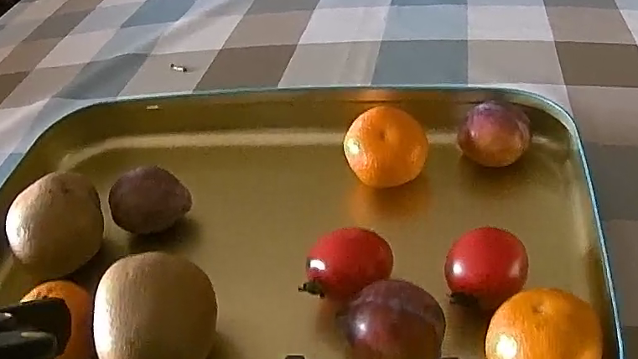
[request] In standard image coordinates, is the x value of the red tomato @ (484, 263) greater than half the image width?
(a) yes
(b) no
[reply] (a)
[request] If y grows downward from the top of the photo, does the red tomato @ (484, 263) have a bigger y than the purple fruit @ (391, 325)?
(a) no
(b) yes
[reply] (a)
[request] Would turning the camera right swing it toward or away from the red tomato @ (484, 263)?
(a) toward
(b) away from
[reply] (a)
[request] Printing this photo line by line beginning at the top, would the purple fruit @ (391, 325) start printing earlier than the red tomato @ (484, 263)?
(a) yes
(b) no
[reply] (b)
